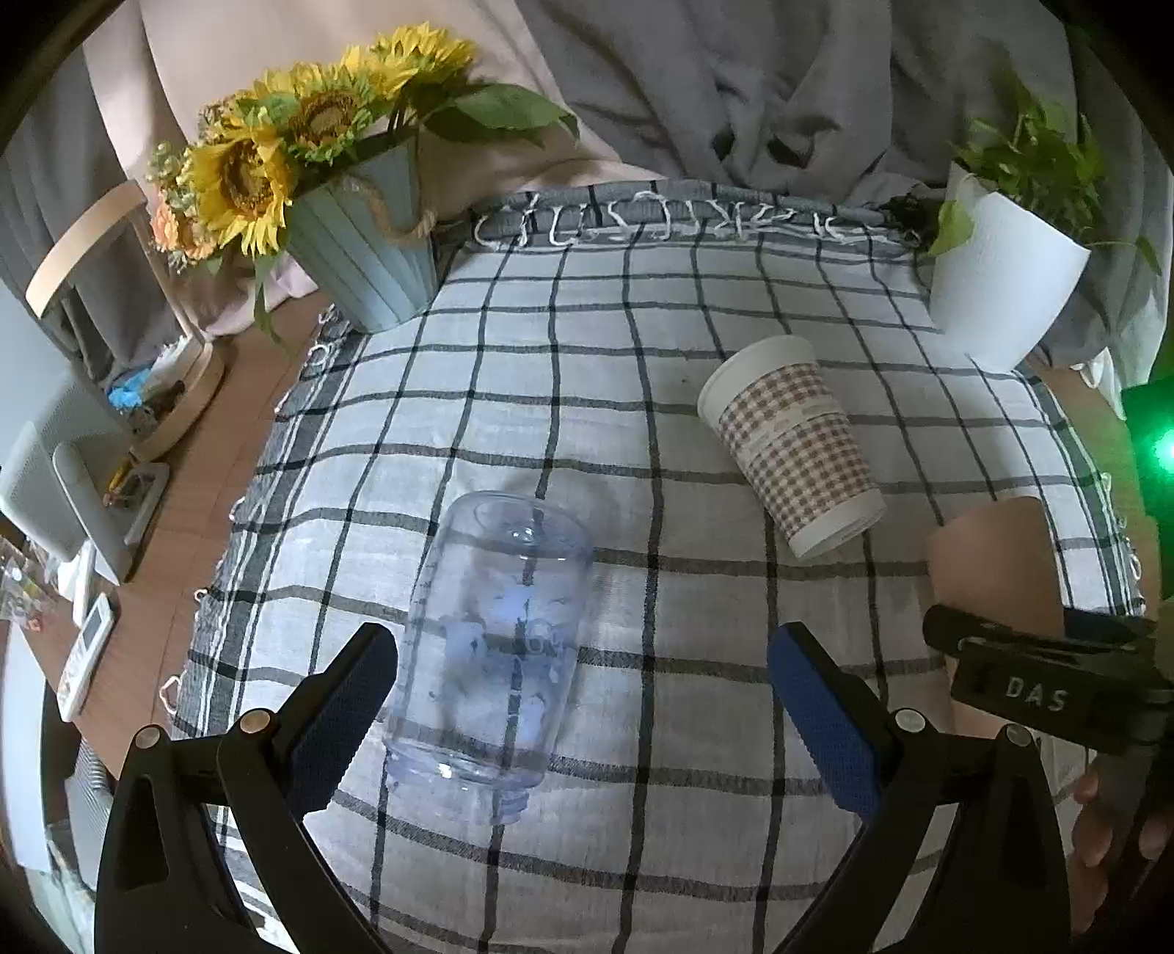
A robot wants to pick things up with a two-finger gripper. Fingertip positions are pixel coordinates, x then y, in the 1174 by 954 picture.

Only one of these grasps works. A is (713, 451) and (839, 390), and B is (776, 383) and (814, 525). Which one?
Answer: A

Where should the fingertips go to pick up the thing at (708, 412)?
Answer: [[724, 481], [852, 418]]

